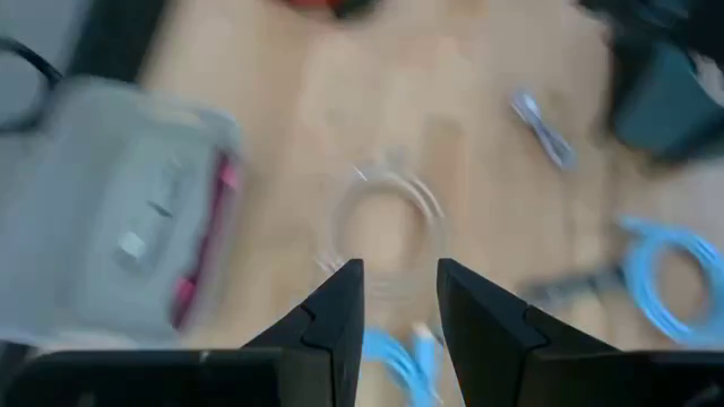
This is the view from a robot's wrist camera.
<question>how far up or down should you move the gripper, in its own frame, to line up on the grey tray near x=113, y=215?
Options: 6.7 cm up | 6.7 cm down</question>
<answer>6.7 cm down</answer>
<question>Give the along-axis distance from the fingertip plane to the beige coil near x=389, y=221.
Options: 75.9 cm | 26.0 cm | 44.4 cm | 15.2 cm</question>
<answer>26.0 cm</answer>
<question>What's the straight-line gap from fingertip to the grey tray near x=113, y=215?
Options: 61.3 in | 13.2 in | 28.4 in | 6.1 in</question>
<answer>13.2 in</answer>
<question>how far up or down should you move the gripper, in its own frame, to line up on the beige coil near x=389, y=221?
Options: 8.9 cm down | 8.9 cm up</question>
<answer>8.9 cm down</answer>
